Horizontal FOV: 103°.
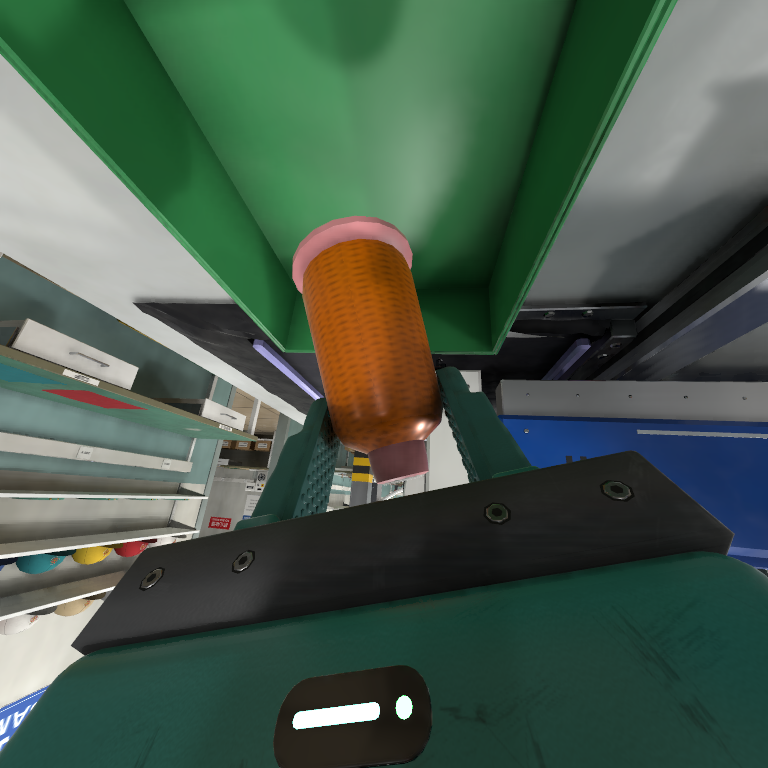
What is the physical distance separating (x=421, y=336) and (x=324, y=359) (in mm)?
44

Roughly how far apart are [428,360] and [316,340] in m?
0.052

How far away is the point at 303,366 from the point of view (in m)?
0.552

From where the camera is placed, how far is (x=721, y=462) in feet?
0.976

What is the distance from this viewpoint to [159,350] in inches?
85.09

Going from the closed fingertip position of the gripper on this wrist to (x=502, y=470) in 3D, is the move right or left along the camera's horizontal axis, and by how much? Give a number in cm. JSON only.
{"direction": "right", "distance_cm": 2.9}

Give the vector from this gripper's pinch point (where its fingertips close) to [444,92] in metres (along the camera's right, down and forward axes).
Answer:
(0.033, -0.173, 0.019)

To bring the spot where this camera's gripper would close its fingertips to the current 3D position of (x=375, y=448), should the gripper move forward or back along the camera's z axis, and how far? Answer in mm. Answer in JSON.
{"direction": "back", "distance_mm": 28}

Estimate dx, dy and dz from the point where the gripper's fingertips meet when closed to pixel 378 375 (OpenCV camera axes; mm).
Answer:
(-4, -11, -34)

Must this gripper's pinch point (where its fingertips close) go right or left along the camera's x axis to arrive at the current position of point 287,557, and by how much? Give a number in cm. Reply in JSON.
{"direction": "left", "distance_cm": 2.0}

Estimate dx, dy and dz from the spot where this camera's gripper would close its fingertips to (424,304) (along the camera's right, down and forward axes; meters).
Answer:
(0.042, -0.093, 0.172)

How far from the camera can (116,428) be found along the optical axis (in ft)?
6.157

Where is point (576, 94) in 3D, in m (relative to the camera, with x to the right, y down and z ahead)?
(0.086, -0.130, 0.135)

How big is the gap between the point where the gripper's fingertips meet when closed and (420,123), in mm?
173

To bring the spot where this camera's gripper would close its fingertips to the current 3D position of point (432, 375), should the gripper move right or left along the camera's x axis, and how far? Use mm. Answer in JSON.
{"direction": "right", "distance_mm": 19}

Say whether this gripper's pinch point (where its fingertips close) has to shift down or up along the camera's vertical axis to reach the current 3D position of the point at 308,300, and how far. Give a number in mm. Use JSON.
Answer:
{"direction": "up", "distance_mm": 48}

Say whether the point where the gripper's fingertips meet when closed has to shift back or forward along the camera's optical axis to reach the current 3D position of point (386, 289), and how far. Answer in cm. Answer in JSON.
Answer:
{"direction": "back", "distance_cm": 2.1}

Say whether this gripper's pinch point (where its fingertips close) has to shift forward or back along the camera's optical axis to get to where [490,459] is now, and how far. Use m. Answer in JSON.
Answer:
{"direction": "back", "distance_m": 0.069}

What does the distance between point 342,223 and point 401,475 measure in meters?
0.112

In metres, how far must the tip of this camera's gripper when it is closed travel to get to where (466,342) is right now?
0.178
